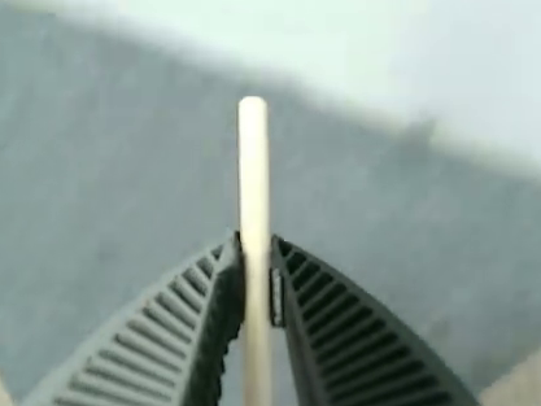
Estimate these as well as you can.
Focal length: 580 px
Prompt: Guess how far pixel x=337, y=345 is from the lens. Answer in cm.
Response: approximately 9.8 centimetres

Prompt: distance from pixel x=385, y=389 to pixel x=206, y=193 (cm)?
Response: approximately 34.8 centimetres

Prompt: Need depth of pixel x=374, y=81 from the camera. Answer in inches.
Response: approximately 17.9 inches

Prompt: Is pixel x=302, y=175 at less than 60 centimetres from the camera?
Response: yes

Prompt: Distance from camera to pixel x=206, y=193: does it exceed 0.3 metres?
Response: yes

